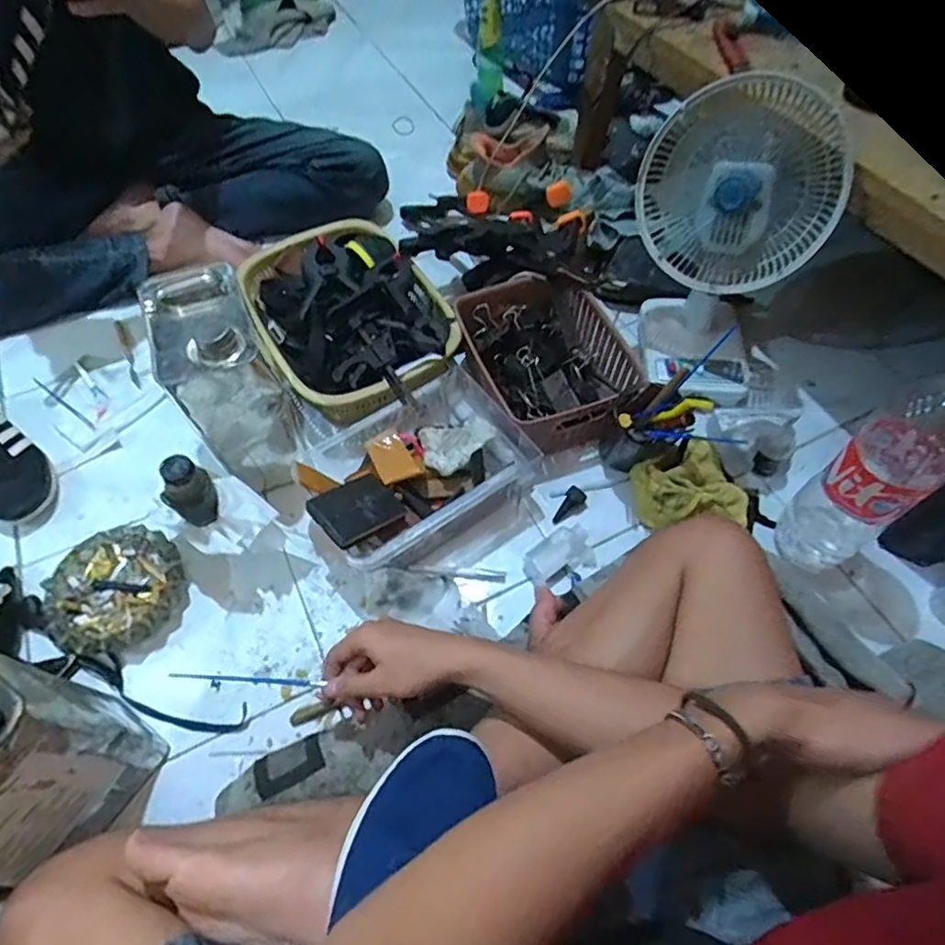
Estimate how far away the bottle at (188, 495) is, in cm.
62.1
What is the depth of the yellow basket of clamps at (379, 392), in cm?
85.9
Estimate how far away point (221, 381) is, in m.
0.66
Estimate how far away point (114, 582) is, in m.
0.67
